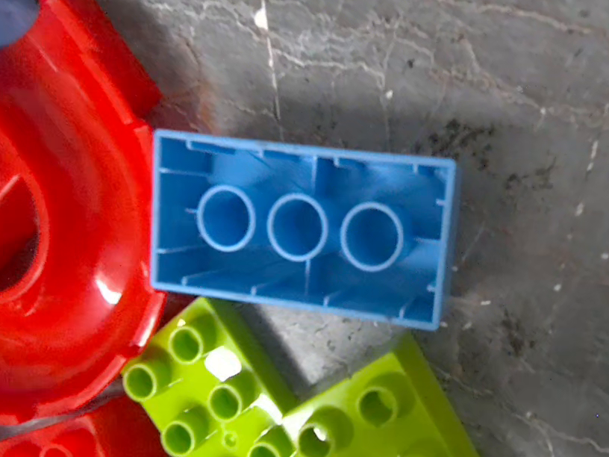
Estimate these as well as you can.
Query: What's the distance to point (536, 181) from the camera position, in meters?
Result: Roughly 0.108 meters from the viewpoint.
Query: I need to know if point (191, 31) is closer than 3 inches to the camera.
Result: No
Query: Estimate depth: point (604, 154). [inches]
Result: Depth: 4.0 inches.
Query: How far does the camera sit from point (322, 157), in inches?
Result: It's roughly 4.2 inches from the lens.
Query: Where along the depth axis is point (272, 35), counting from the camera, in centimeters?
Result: It's about 13.2 centimeters away.
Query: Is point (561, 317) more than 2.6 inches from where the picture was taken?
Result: Yes
